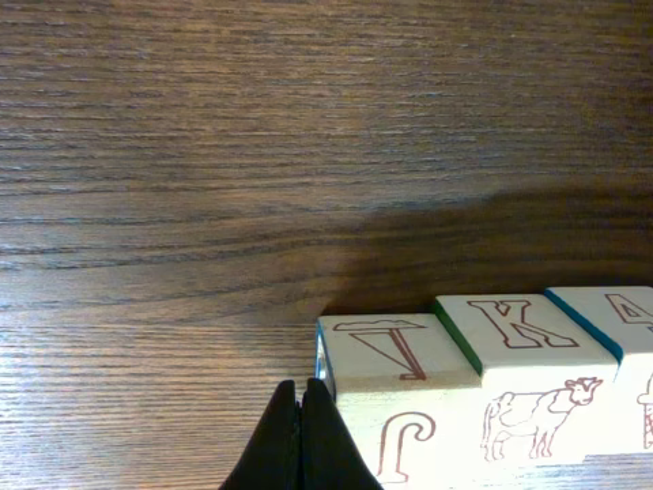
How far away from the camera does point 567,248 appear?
12.1 cm

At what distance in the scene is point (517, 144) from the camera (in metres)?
0.107

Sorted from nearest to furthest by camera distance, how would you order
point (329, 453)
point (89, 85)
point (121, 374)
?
1. point (329, 453)
2. point (89, 85)
3. point (121, 374)

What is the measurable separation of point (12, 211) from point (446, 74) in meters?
0.099

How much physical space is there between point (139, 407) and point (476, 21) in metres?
0.124

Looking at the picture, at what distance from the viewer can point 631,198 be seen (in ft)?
0.388

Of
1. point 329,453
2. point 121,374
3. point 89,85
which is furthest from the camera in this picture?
point 121,374

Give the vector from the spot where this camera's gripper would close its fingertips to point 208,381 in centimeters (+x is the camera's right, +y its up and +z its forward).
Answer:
(-2.6, -0.2, 2.1)

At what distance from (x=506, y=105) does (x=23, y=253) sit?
11.4 cm

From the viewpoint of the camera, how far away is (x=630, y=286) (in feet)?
0.424

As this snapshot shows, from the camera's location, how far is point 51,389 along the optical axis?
10.8cm

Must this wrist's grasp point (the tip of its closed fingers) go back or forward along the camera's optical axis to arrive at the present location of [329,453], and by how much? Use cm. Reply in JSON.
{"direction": "back", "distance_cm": 3.2}

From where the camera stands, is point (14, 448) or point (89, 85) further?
point (14, 448)

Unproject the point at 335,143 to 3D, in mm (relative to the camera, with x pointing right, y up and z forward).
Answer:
(2, 23, 99)

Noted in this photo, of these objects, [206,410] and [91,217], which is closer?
[91,217]

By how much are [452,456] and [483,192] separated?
61 millimetres

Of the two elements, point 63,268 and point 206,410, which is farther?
point 206,410

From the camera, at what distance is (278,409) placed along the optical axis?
3.05 inches

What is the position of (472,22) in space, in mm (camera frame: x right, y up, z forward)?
(31, 47, 95)

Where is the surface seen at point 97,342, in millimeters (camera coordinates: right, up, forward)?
(-57, -24, 106)

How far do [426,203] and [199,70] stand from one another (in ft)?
0.195

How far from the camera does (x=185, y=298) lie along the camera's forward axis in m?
0.106

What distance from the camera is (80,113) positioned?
8.7 centimetres

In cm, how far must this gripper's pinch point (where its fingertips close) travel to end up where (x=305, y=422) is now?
2.2

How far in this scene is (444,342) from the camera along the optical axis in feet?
0.340

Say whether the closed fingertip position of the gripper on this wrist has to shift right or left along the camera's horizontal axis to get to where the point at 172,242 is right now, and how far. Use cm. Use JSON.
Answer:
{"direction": "left", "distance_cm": 3.0}

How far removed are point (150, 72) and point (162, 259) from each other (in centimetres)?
4.1
